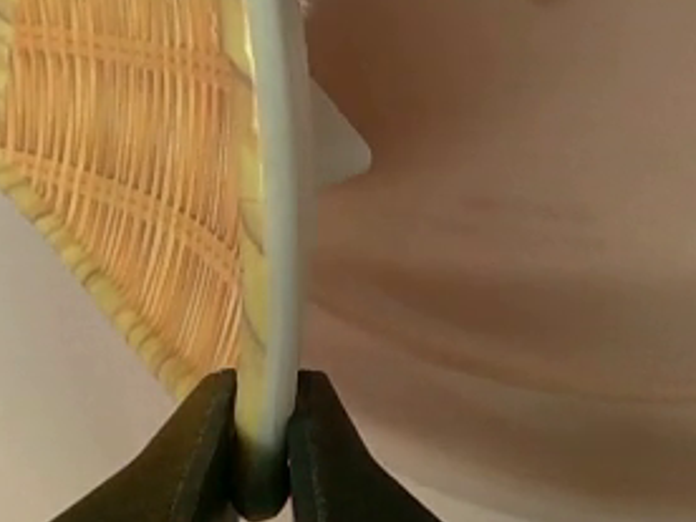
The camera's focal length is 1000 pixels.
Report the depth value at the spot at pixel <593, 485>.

The spot at pixel <593, 485> sits about 26.0 cm away.

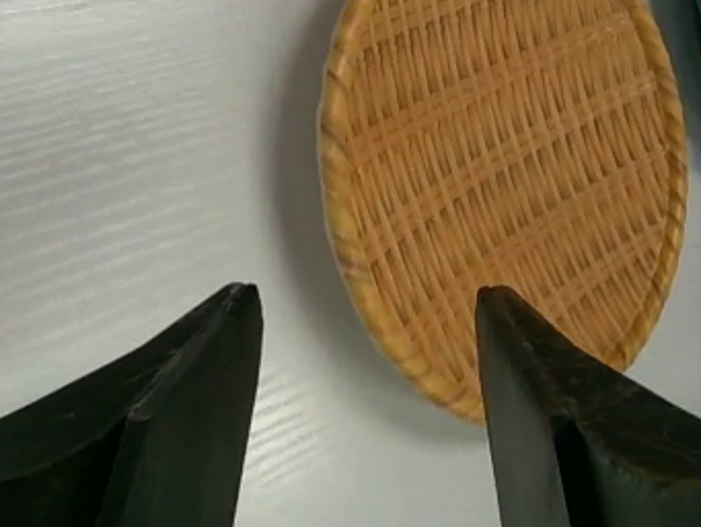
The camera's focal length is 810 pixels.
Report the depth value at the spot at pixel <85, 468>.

The spot at pixel <85, 468> sits about 7.2 cm away.

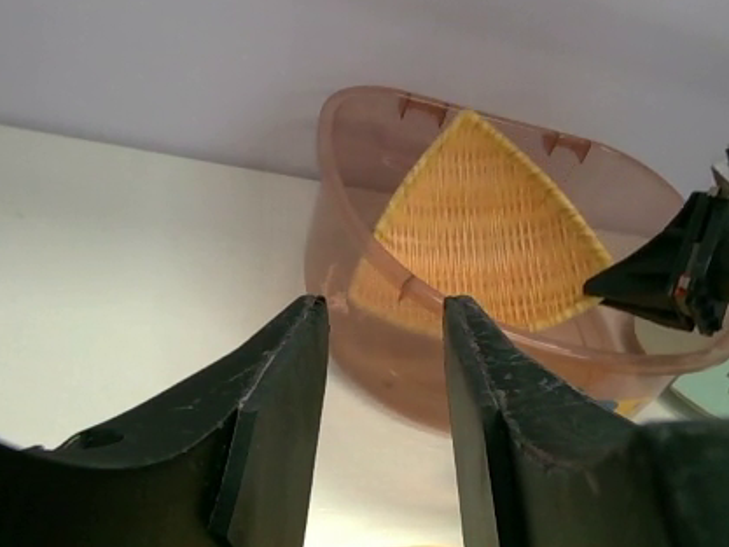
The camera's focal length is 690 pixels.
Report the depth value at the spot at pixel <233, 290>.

The spot at pixel <233, 290> sits about 62.5 cm away.

